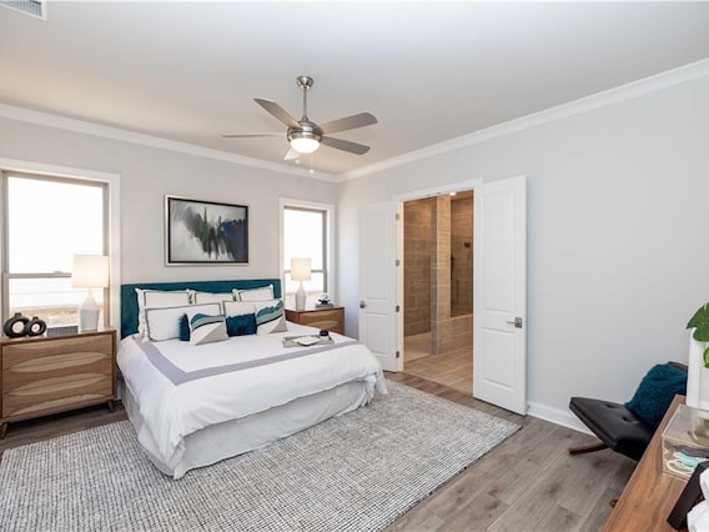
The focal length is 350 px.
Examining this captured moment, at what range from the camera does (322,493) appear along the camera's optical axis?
7.30ft

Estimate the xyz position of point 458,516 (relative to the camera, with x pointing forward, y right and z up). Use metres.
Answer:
(2.04, 0.61, -1.47)

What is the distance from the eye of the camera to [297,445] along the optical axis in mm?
2813

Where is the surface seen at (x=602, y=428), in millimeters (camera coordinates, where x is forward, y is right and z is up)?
(2242, 1599, -1052)

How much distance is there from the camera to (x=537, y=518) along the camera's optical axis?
2017 mm

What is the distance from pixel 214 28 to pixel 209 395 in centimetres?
234

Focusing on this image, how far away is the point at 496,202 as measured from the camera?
3.58 meters

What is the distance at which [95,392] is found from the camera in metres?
3.28

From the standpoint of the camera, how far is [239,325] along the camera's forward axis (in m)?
3.68

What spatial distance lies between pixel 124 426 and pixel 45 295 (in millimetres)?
1552

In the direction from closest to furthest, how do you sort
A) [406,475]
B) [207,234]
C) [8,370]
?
1. [406,475]
2. [8,370]
3. [207,234]

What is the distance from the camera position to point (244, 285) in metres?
4.63

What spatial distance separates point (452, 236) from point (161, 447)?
6.44 meters

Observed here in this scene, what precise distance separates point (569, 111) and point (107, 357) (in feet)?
15.8

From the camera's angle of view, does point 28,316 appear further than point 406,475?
Yes

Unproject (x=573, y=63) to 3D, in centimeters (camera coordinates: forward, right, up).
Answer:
(245, 154, 143)

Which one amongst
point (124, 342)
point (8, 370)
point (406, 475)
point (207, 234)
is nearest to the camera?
point (406, 475)

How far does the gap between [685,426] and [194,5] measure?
323 cm

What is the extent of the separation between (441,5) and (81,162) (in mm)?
3652

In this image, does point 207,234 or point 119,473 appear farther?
point 207,234

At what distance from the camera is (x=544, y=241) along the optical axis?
131 inches

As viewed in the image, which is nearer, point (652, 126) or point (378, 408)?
point (652, 126)

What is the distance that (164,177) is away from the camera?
407 centimetres
